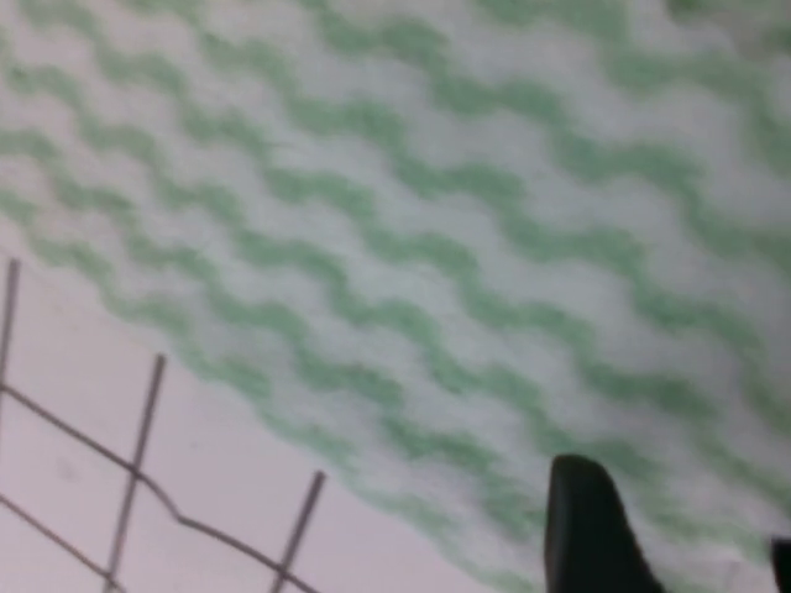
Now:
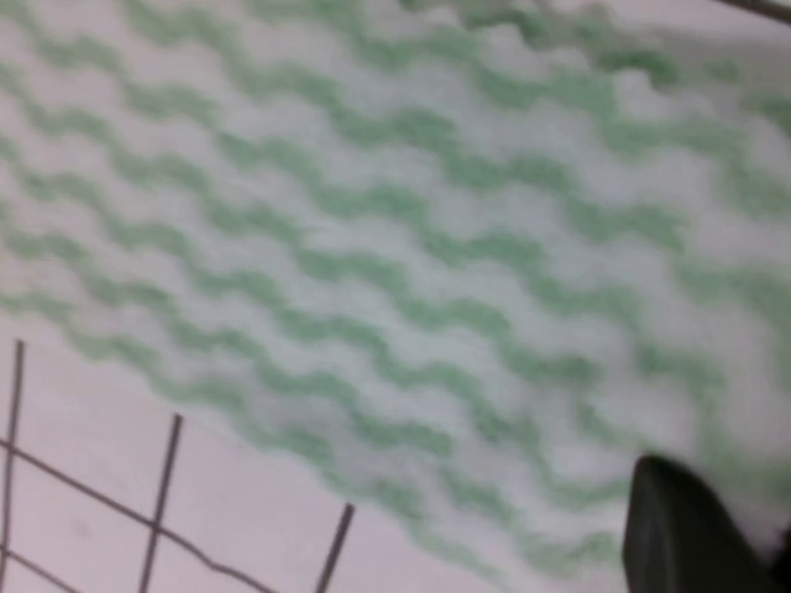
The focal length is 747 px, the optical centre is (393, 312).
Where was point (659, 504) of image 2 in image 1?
on the gripper
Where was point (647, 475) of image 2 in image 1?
on the gripper
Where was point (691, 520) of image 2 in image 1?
on the gripper
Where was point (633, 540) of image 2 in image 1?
on the gripper
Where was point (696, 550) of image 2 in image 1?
on the gripper
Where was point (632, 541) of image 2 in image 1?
on the gripper
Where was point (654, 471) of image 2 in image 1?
on the gripper
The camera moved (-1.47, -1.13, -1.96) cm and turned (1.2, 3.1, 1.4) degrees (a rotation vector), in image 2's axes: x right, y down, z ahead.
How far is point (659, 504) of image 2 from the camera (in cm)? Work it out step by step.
Match in image 1: it moves with the camera, so can't triangulate
Depth by eye ≈ 10.4 cm
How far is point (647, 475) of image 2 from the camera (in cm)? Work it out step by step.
Match in image 1: it moves with the camera, so can't triangulate
Depth by eye ≈ 11.4 cm
